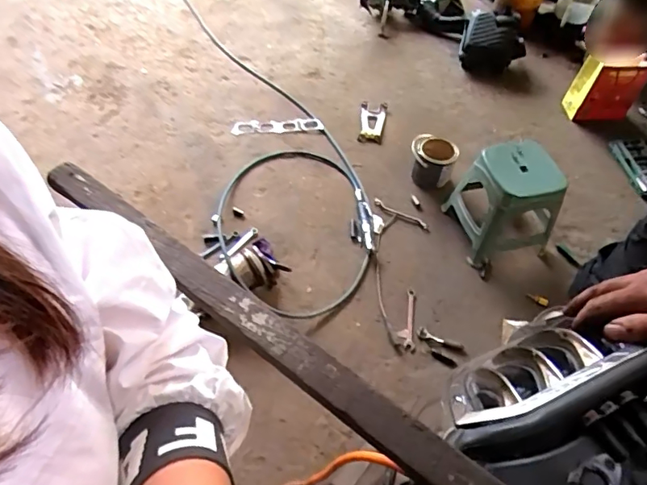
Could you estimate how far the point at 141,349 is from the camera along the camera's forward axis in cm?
31.1

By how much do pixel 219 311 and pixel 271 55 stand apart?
2116 mm

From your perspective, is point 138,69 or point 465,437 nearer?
point 465,437

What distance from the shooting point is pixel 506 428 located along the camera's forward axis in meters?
0.398

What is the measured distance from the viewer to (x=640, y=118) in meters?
2.220

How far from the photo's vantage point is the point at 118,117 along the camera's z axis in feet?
6.848

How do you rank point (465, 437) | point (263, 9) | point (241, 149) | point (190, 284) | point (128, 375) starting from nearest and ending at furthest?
point (128, 375) < point (465, 437) < point (190, 284) < point (241, 149) < point (263, 9)

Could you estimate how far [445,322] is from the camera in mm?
1765

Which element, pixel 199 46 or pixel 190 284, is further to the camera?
pixel 199 46

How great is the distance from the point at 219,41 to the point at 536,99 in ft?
4.847

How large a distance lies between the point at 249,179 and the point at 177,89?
0.601 meters

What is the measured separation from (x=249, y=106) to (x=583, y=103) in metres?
1.432

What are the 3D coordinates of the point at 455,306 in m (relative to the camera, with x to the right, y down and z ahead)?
(0.457, 0.222, 1.775)

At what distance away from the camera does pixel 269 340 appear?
418 mm

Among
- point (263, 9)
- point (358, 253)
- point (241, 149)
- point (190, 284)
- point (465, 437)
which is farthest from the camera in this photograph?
point (263, 9)

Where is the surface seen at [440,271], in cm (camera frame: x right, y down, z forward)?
(41.4, 10.2, 181.7)

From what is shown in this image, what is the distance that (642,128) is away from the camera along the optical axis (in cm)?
222.4

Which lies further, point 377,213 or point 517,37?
point 517,37

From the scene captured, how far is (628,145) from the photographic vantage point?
7.077ft

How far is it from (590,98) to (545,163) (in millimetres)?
731

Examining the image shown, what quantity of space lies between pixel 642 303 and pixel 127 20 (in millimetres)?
2628

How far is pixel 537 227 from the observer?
1.729 meters

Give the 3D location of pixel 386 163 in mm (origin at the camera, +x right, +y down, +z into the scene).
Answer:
(250, -314, 2047)
